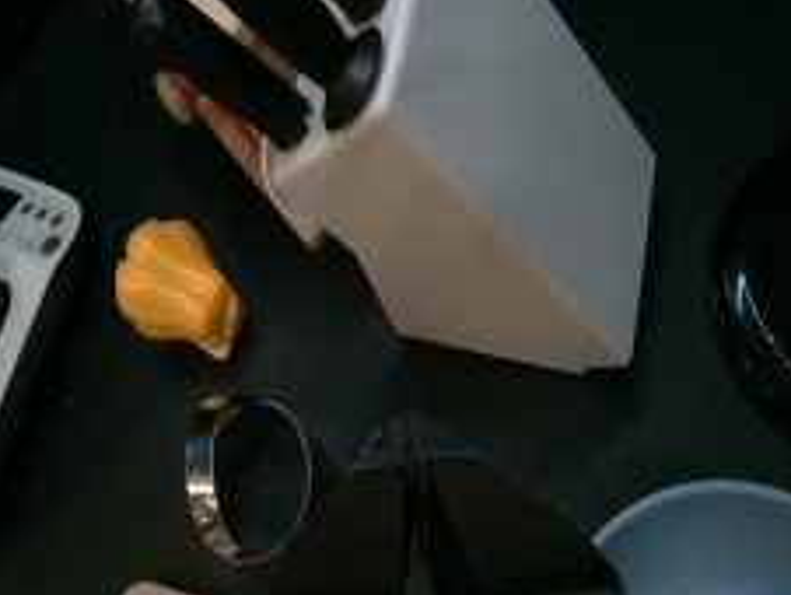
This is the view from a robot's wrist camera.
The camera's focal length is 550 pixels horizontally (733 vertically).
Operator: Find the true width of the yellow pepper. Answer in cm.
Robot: 6.2
